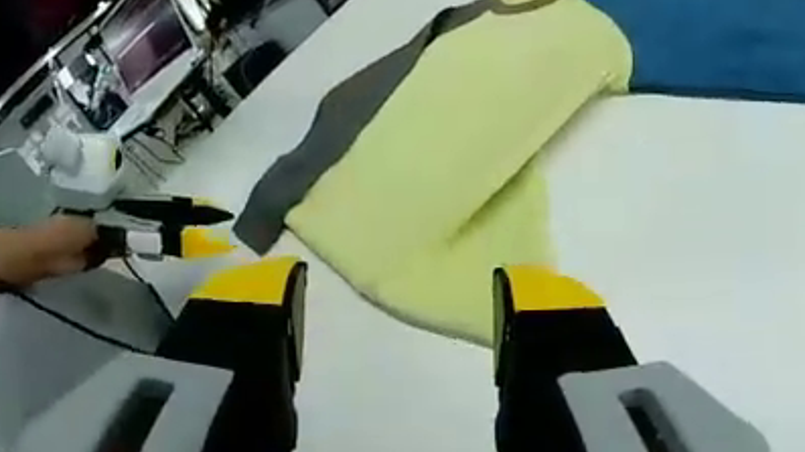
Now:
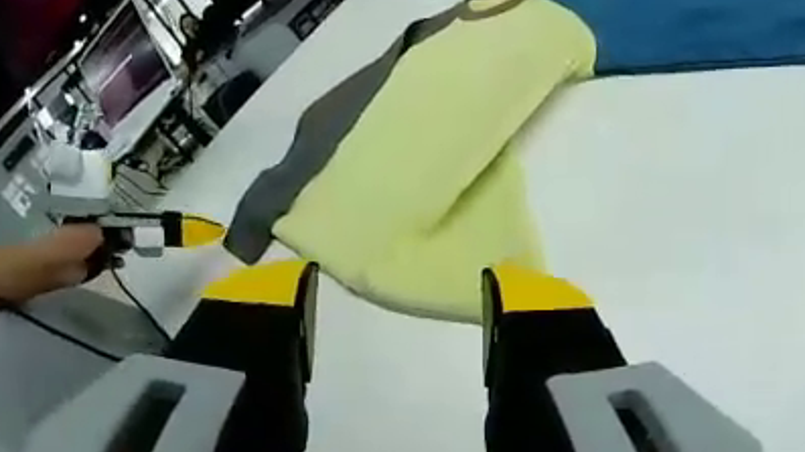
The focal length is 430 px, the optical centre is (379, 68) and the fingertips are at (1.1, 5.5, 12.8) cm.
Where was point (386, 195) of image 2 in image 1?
[405, 195]
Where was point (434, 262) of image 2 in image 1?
[451, 274]
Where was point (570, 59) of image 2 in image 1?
[605, 70]
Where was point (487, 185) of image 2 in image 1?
[511, 197]
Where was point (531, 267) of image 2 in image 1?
[545, 269]
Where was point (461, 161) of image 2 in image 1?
[488, 162]
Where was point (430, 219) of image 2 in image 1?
[451, 226]
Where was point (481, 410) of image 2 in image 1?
[492, 412]
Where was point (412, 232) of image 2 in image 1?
[430, 238]
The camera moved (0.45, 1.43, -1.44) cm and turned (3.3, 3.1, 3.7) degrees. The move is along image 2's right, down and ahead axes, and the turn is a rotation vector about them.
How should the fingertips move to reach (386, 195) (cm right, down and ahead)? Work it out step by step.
Same point in image 1: (405, 195)
Lens distortion: small
Without the rotation = (405, 195) rotated by (-3.3, -3.1, -3.7) degrees = (391, 221)
Disparity in y = 221 - 195 = 26 px
Pixels from centre = 221 - 68 = 153 px
Depth = (focal length * move down - pixels from centre * move ahead) / disparity = (430 * 1.43 - 153 * (-1.44)) / 26 = (614.9 - (-220.32)) / 26 = 835.22 / 26 = 32.1 cm
Right of the camera: about 0.5 cm
Down from the camera: about 9.8 cm
Offset = (right, down, depth) - fingertips = (0.5, 9.8, 32.1) - (1.1, 5.5, 12.8) = (-0.6, 4.3, 19.3) cm
Between the fingers? no
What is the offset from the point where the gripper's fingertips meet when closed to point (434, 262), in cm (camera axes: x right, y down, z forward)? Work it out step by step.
Same point in image 1: (451, 274)
Lens distortion: too large to triangulate
Depth by eye: about 22.6 cm
Right of the camera: about 3.2 cm
Down from the camera: about 11.1 cm
Offset = (right, down, depth) - fingertips = (3.2, 11.1, 22.6) - (1.1, 5.5, 12.8) = (2.1, 5.6, 9.8) cm
Between the fingers? no
